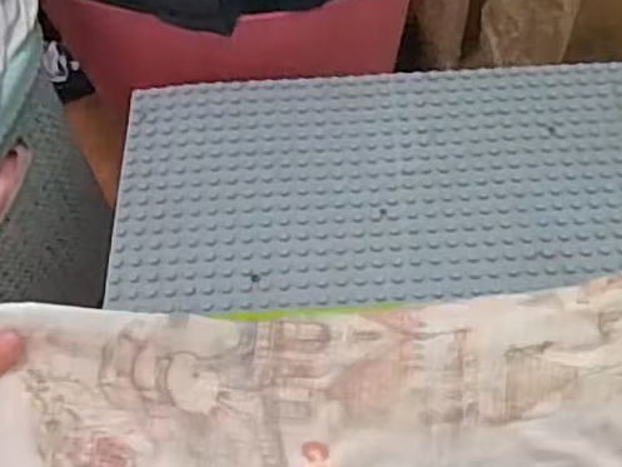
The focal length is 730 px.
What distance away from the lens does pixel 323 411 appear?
39.3 centimetres

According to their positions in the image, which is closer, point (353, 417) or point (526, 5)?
point (353, 417)

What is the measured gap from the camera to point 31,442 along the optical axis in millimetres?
407

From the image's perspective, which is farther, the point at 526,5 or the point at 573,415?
the point at 526,5

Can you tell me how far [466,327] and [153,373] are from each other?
17.6 centimetres

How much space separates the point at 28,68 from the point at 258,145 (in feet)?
0.709

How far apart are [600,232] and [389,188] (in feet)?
0.614

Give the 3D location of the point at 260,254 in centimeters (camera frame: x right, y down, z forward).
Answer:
(-4.1, 2.0, 63.2)

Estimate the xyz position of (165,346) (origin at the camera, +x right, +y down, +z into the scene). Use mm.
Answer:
(-80, 64, 409)

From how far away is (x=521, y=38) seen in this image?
94.1cm

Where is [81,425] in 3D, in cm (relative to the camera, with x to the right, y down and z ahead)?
(-12.8, 10.9, 41.2)

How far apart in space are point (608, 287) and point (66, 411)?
1.009ft

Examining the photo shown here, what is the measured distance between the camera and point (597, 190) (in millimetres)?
632

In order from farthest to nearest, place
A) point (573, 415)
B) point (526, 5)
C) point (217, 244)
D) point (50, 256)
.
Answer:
point (526, 5) → point (50, 256) → point (217, 244) → point (573, 415)

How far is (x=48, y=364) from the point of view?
0.416 metres

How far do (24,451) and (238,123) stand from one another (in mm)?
390

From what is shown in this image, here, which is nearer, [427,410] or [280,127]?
[427,410]

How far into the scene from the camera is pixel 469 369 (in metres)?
0.386

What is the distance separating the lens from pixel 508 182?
646mm

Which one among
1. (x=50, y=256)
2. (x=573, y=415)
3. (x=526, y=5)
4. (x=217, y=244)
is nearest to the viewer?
(x=573, y=415)

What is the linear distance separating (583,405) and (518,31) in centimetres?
66.7

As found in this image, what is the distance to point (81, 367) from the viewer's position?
0.416 metres

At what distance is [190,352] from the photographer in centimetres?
40.7
